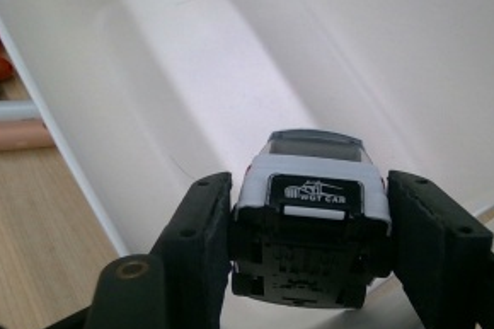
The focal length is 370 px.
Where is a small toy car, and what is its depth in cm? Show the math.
Pixel: (310, 246)
Edge pixels: (234, 219), (389, 219)
Apparent span = 389 - 234 = 155 px
Actual span: about 3.6 cm
Distance = focal length * actual span / apparent span = 370 * 3.6 / 155 = 8.6 cm
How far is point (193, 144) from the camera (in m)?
0.24
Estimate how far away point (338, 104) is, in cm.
25.7
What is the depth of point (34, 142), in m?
0.22
